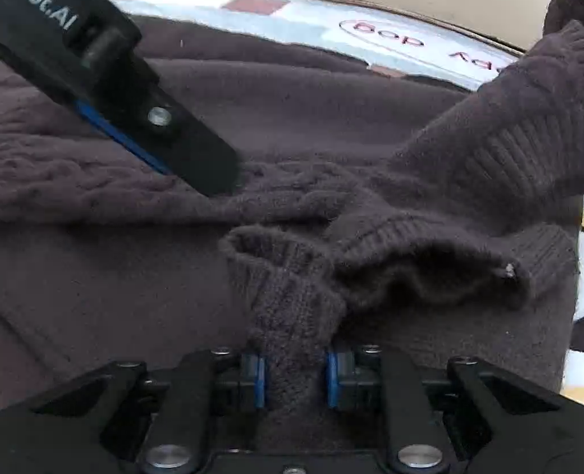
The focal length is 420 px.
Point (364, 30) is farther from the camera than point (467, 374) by 38.4 centimetres.
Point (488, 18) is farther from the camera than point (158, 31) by 7.6 centimetres.
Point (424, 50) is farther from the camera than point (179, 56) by 6.5 centimetres.
